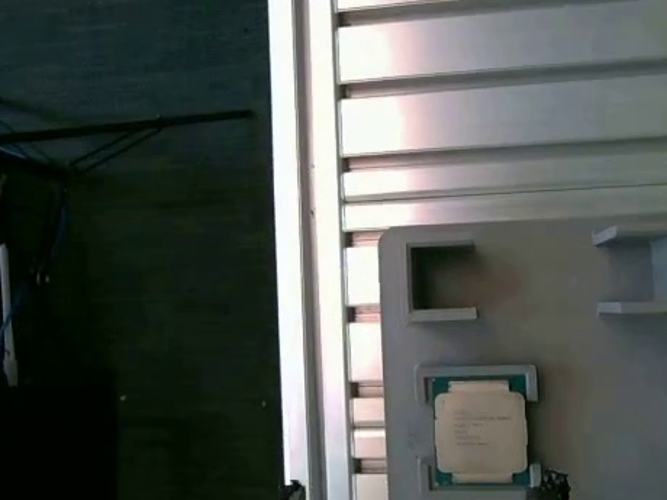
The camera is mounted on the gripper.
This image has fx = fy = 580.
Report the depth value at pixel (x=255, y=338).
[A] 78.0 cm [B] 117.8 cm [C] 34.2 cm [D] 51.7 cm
B
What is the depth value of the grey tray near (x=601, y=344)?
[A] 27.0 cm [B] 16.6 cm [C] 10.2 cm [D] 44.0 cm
A
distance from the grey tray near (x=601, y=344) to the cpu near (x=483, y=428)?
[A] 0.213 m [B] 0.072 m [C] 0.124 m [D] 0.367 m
B
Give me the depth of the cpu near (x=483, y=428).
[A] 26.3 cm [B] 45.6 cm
A
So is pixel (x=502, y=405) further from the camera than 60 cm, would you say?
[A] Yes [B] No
B
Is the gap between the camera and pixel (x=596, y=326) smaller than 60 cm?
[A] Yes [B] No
A
